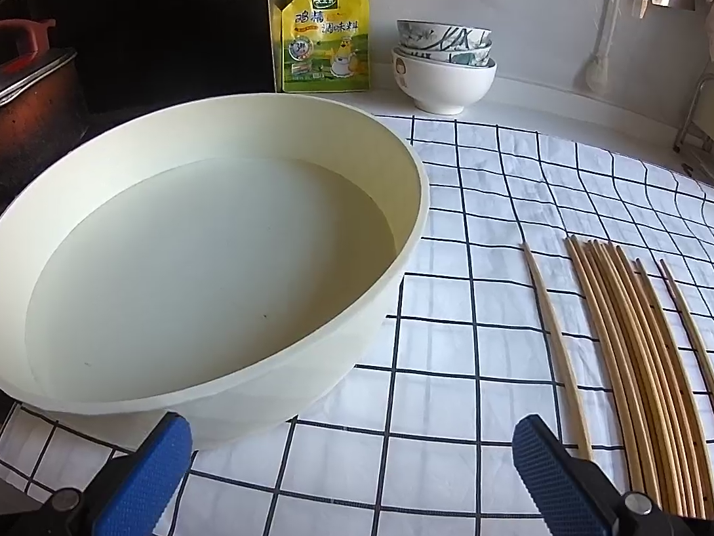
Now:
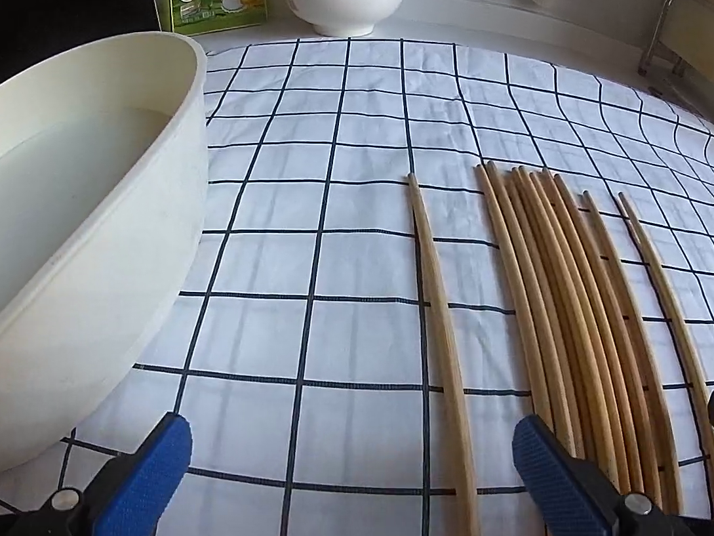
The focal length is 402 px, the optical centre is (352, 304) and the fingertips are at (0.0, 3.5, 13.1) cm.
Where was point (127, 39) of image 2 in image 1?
[285, 98]
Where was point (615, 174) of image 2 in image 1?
[657, 244]
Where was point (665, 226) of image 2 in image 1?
[693, 284]
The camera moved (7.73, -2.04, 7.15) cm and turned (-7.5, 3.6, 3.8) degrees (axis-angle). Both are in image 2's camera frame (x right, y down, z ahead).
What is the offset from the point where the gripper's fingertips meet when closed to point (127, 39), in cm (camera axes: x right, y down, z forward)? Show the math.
Same point in image 1: (285, 98)
Lens distortion: too large to triangulate
Depth by eye: about 18.9 cm
Right of the camera: about -14.7 cm
Down from the camera: about -17.3 cm
Offset = (right, down, depth) - fingertips = (-14.7, -17.3, 18.9) - (0.0, 3.5, 13.1) = (-14.7, -20.8, 5.8) cm
Between the fingers? no
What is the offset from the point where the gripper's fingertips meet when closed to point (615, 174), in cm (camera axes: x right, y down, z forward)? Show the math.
Same point in image 1: (657, 244)
Lens distortion: too large to triangulate
Depth by eye: about 24.0 cm
Right of the camera: about 19.5 cm
Down from the camera: about -9.6 cm
Offset = (right, down, depth) - fingertips = (19.5, -9.6, 24.0) - (0.0, 3.5, 13.1) = (19.5, -13.1, 10.9) cm
Between the fingers? no
